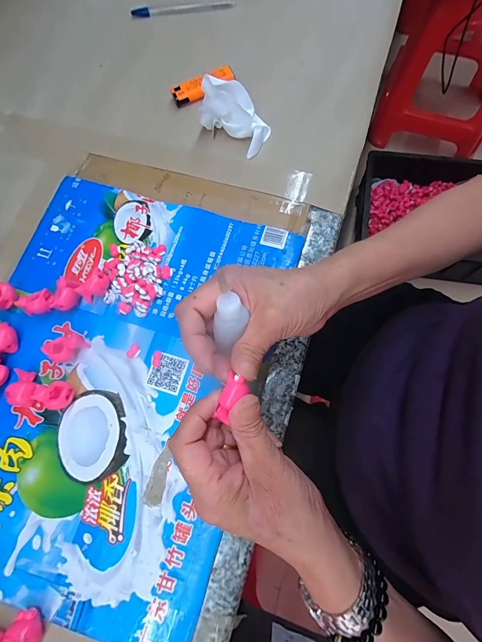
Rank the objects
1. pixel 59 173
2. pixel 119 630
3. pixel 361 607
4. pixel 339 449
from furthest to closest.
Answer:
pixel 59 173, pixel 339 449, pixel 119 630, pixel 361 607

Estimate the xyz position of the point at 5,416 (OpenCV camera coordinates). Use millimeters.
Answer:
(-222, 90, 311)

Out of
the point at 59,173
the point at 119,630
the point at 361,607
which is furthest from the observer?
the point at 59,173

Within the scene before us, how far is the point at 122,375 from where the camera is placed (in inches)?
12.37

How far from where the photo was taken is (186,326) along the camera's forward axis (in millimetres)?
207

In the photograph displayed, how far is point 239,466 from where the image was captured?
0.206 m

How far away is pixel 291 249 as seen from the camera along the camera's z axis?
33.0 cm

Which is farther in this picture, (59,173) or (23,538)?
(59,173)

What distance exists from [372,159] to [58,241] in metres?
1.035

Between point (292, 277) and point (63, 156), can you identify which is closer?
point (292, 277)

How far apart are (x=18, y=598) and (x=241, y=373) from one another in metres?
0.274

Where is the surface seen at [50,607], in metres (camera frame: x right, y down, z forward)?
(-0.155, 0.236, 0.267)

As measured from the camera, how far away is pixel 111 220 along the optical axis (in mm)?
360

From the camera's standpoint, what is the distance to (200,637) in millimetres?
258

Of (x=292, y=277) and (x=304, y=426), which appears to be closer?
(x=292, y=277)

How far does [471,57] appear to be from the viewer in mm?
1156

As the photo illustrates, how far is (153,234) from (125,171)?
96mm

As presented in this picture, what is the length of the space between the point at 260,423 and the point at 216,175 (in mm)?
287

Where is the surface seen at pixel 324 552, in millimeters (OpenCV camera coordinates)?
(52, 143, 191)

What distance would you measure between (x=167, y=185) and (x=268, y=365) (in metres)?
0.240

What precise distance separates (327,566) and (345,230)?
1.114m

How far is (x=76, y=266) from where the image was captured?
0.350m

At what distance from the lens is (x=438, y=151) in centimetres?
114.4
